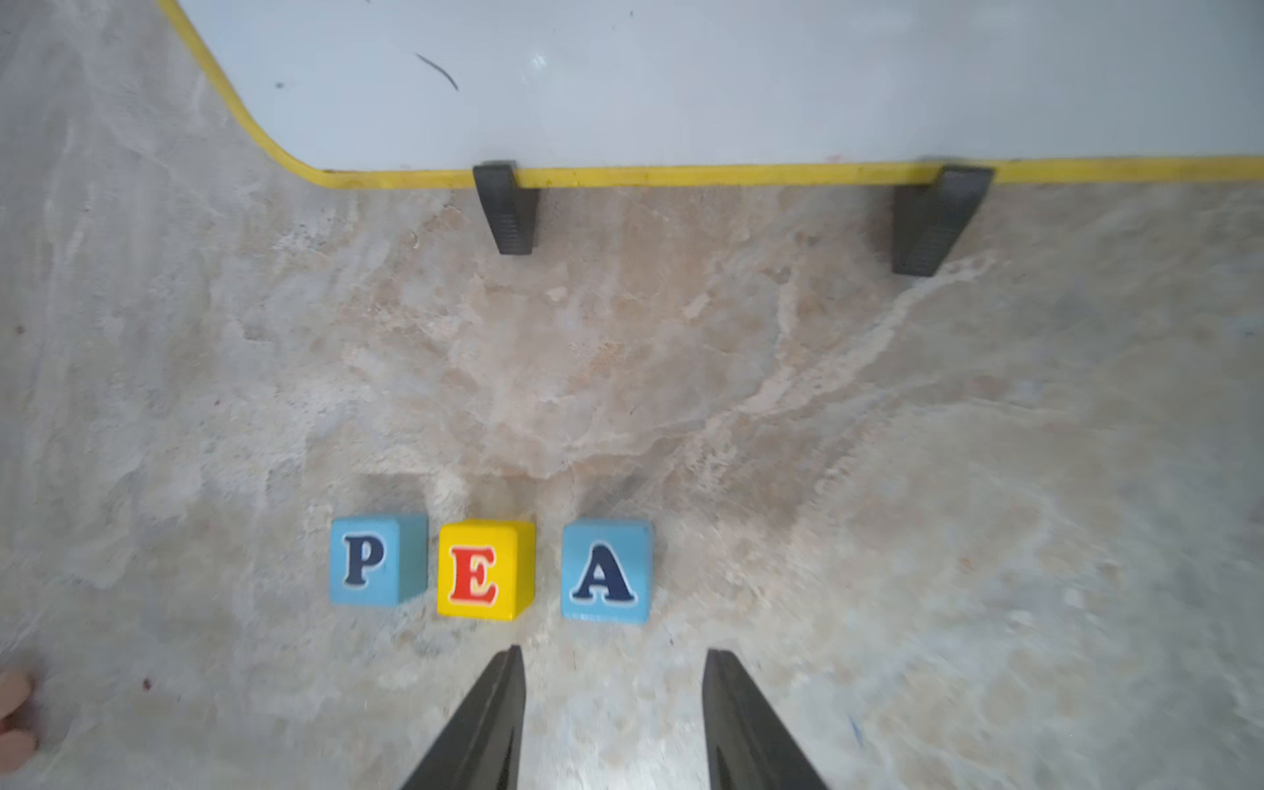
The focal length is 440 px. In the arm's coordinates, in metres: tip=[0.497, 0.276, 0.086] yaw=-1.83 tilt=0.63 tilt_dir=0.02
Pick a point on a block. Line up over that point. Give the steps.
Block: pixel (605, 570)
Where the gripper would land: (647, 604)
Error right in the picture ≈ -0.014 m
Error up in the picture ≈ 0.010 m
Picture right, in the arm's axes = (cos(yaw), sin(yaw)) = (cos(-1.83), sin(-1.83)) = (-0.256, -0.967)
Picture up, in the arm's axes = (-sin(yaw), cos(yaw)) = (0.967, -0.256)
Move = error right * picture right + error up * picture up = -0.014 * (-0.256, -0.967) + 0.010 * (0.967, -0.256) = (0.013, 0.011) m
New position = tip + move = (0.497, 0.276) + (0.013, 0.011) = (0.510, 0.287) m
Length of the move = sqrt(0.013^2 + 0.011^2) = 0.017 m
Lined up to begin with (within 0.02 m)? 0.017 < 0.02, so yes
